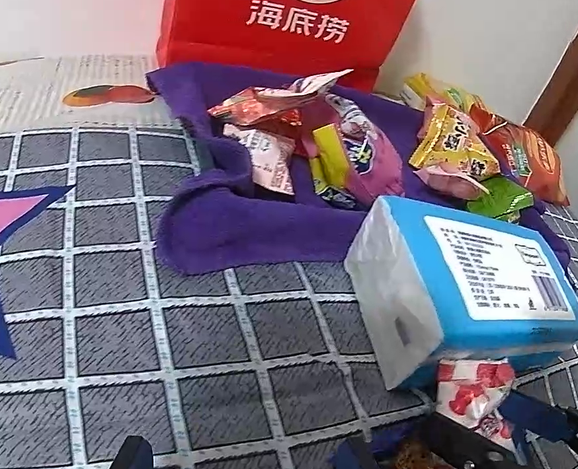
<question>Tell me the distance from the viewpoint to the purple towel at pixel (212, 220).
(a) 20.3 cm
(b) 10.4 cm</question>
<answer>a</answer>
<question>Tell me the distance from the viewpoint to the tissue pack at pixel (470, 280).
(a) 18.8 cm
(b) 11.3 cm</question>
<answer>a</answer>
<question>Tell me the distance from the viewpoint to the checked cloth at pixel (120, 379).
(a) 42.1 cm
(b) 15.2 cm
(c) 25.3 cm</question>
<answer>b</answer>
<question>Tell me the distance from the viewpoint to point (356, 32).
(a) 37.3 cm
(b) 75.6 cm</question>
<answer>a</answer>
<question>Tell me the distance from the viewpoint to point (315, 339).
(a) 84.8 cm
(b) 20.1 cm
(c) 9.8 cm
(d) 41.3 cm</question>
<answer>b</answer>
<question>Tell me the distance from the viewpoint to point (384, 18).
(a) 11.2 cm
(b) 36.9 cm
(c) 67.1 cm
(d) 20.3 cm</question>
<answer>b</answer>
